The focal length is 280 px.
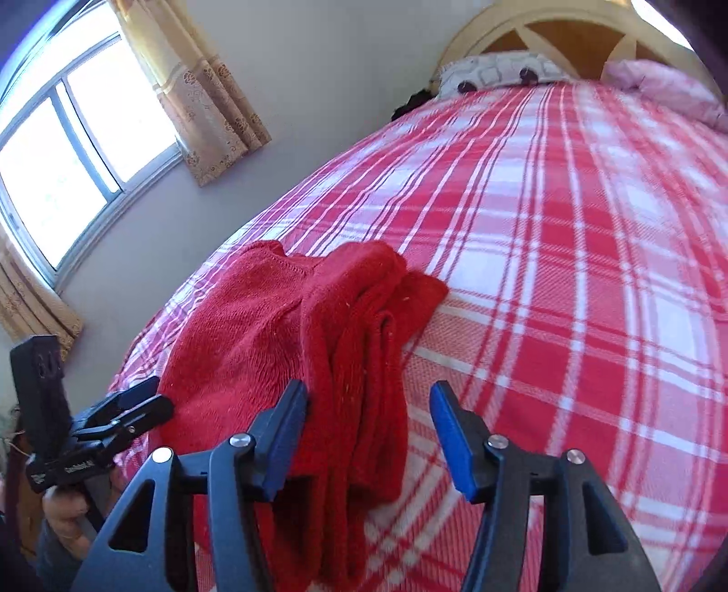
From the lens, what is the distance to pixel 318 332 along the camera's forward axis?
13.7 centimetres

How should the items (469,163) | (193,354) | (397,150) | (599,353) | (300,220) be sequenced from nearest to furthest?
(599,353) < (193,354) < (469,163) < (300,220) < (397,150)

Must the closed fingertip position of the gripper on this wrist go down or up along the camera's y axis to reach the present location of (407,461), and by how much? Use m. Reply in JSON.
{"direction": "down", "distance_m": 0.043}

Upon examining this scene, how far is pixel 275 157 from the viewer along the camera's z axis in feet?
4.115

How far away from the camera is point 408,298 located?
179 millimetres

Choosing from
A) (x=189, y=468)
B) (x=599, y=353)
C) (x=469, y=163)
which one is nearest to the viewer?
(x=189, y=468)

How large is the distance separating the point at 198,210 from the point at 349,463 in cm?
137.1

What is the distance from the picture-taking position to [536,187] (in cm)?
23.7

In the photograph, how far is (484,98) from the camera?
2.169 ft

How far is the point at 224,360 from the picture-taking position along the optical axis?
17.2 centimetres

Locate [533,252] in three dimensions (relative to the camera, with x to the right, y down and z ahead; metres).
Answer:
(0.133, -0.049, 0.191)

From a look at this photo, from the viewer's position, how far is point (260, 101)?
1.070 meters

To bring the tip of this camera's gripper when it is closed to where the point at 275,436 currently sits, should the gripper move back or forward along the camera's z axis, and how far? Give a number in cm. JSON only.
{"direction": "back", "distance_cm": 5.0}

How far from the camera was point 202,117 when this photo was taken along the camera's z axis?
0.829 metres

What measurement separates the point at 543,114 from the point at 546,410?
2.168 ft

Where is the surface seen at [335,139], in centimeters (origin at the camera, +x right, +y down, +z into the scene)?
(-20.1, -107.1, 146.9)

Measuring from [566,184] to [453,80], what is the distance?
100.4cm

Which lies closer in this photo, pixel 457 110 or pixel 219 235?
pixel 457 110

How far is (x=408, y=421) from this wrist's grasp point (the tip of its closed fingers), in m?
0.039

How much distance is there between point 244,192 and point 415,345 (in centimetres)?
136.1

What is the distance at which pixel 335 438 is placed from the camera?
4.39 inches

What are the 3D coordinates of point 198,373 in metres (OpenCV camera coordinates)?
(-0.125, 0.044, 0.175)

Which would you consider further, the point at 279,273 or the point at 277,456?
the point at 279,273

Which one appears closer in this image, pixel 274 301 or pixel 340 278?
pixel 340 278

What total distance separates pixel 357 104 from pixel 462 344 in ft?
6.447

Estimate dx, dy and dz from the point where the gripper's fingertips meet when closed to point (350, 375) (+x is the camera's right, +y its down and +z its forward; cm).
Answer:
(-0.9, -0.7, 0.2)

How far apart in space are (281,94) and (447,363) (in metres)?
1.653
